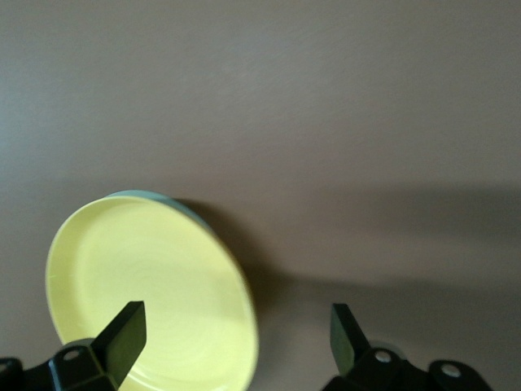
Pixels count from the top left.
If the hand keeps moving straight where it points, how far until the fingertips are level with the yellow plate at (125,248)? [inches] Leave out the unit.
4.1
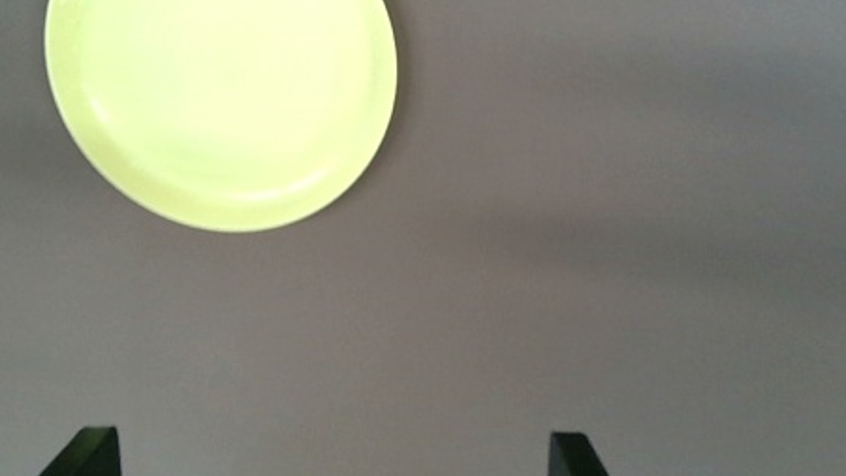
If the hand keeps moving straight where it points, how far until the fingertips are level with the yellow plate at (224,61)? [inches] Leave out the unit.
9.6
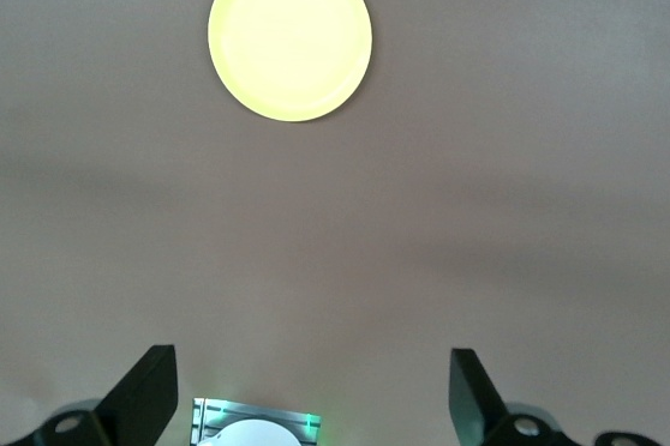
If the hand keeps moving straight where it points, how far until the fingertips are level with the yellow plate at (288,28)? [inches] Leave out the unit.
15.7
